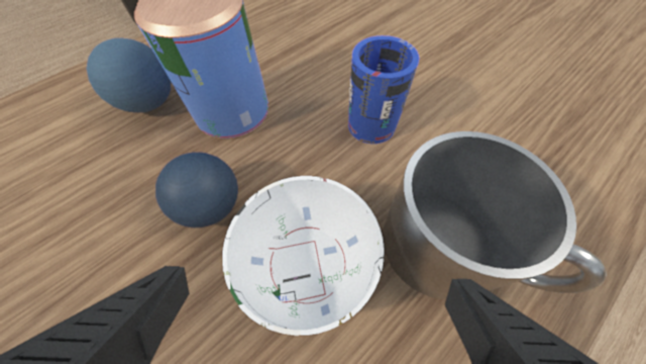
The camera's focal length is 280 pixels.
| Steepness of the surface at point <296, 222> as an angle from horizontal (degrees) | 51° |
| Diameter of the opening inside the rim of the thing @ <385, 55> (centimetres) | 4 centimetres |
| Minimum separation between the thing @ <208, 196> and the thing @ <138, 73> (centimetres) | 9 centimetres |
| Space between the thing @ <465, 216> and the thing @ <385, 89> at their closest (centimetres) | 6 centimetres |
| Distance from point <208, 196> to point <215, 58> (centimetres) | 10 centimetres |
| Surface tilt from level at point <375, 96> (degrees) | 89° |
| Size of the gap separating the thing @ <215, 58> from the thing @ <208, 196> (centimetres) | 4 centimetres |
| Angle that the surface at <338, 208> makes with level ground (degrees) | 67° |
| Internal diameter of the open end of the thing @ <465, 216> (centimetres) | 8 centimetres |
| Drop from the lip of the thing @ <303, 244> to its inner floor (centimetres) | 4 centimetres |
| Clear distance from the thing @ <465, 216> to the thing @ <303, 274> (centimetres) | 1 centimetre |
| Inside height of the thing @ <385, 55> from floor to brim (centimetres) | 7 centimetres |
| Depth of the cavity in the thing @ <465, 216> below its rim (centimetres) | 7 centimetres |
